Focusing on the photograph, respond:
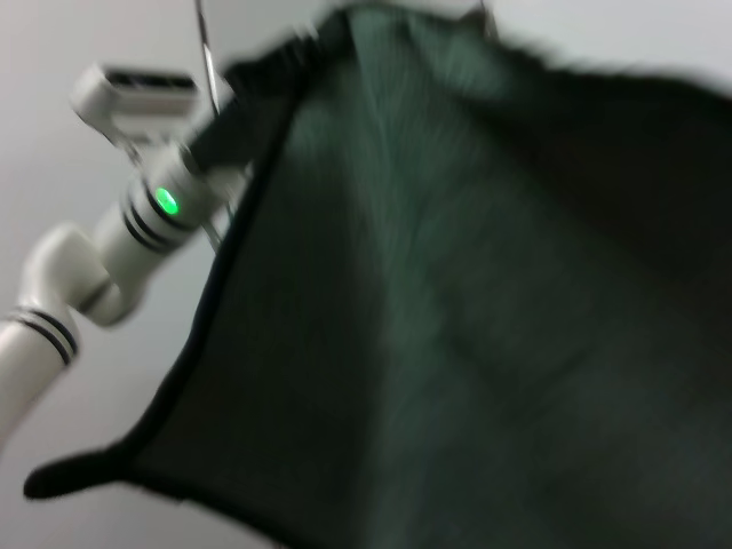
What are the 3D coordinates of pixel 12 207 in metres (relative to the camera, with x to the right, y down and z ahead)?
(-0.392, -0.074, 0.758)

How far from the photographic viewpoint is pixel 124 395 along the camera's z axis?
27.79 inches

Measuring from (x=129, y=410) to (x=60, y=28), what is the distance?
44.3 centimetres

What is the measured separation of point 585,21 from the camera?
76.3 cm

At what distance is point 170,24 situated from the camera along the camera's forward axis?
819 millimetres

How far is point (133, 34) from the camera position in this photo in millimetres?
811

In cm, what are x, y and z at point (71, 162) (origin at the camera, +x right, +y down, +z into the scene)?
(-33.8, -12.6, 78.1)

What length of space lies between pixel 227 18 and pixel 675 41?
0.498 metres

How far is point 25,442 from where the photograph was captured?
0.676 m

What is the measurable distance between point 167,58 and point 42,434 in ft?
1.432

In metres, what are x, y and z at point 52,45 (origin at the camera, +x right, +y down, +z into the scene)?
(-0.366, -0.263, 0.795)

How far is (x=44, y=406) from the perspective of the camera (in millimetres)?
694

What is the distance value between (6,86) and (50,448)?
0.414 metres

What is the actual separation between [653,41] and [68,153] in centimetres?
63.2

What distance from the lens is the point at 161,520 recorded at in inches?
26.25

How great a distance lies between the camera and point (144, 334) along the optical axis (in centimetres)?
73.1

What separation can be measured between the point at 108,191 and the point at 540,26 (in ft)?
1.751

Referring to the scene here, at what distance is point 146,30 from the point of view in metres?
0.814
